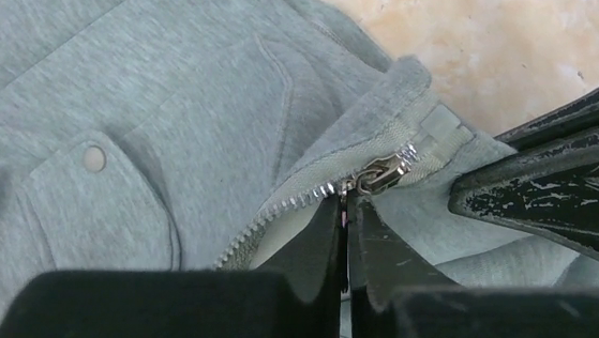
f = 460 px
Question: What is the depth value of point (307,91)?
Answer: 28.1 cm

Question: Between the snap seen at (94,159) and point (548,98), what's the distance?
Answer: 30.1 cm

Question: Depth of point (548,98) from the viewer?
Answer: 31.5 cm

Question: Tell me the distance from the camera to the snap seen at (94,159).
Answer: 27.5 cm

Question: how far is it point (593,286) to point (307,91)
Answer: 20.6 cm

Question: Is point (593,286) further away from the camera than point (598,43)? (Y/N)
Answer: N

